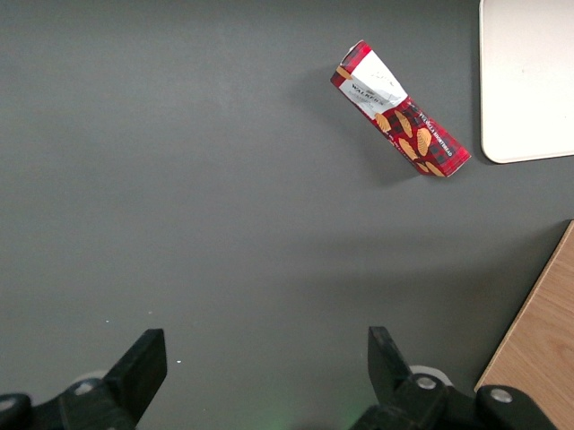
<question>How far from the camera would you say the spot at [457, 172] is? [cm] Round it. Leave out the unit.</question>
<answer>56</answer>
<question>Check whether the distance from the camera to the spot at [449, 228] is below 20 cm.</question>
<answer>No</answer>
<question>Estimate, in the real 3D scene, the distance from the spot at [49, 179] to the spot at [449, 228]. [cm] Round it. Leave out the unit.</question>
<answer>66</answer>
